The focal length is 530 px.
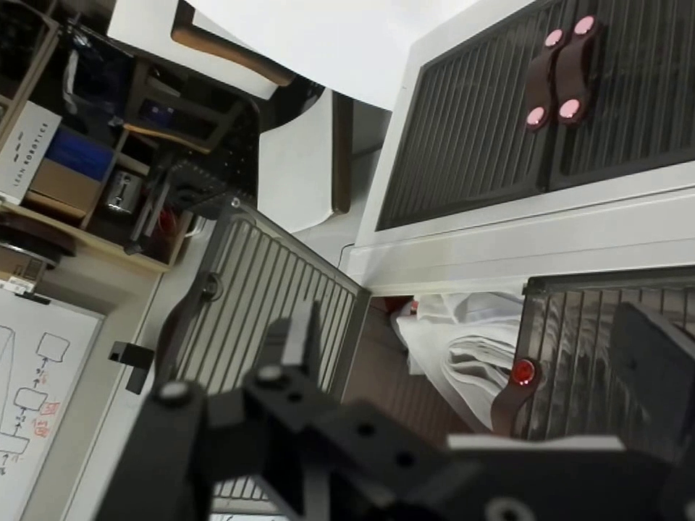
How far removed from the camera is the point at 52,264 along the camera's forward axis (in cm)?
206.5

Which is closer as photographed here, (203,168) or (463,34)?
(463,34)

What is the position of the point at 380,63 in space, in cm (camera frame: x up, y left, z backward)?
(25.3, -4.2, -68.1)

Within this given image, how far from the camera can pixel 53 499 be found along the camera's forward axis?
7.357 ft

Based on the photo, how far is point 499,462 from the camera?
0.091m

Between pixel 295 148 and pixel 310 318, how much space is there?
129.3 cm

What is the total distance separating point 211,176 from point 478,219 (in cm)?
129.8

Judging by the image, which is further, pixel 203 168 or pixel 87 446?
pixel 87 446

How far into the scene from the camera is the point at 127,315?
2422mm

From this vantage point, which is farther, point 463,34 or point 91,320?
point 91,320

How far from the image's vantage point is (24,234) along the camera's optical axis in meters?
2.000

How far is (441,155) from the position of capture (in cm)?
46.5

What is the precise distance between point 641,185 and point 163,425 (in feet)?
0.953

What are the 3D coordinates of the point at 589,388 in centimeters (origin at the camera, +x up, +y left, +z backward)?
(-7.2, -13.7, -29.7)

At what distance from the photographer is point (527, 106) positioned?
39.1 centimetres

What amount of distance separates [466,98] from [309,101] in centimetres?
100.9

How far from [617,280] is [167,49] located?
1.345 metres

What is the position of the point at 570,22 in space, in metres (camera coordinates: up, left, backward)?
(0.177, -0.166, -0.392)

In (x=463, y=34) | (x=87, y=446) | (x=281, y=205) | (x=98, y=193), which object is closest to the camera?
(x=463, y=34)

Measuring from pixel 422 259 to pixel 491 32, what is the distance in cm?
21.6

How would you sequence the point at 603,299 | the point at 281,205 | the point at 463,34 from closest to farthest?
the point at 603,299
the point at 463,34
the point at 281,205

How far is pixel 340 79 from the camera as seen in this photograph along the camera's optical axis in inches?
29.12

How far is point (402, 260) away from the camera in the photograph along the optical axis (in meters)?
0.462
